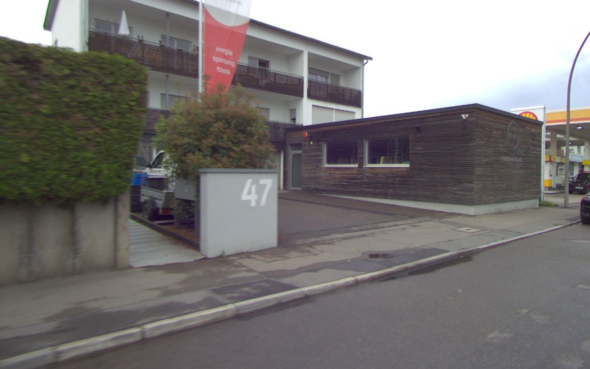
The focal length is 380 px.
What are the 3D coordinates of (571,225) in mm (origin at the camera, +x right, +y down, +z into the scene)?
(9619, 1235, 10840)

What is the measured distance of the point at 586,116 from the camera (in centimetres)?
2212

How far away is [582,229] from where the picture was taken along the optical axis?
9789 millimetres

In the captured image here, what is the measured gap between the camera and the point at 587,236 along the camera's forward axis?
852 cm

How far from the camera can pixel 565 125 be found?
1049 inches

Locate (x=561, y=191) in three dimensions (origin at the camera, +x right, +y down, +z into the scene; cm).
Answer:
(2325, 50, 2711)

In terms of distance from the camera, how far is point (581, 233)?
30.1 ft

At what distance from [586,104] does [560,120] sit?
2.13 metres

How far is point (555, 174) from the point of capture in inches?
1089

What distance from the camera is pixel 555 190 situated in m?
27.2

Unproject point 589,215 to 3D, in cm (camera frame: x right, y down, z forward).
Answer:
(1098, 101, 1162)

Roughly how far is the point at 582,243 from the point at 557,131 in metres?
28.2

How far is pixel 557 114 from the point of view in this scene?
2427 cm

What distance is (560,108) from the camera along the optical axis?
2411 cm
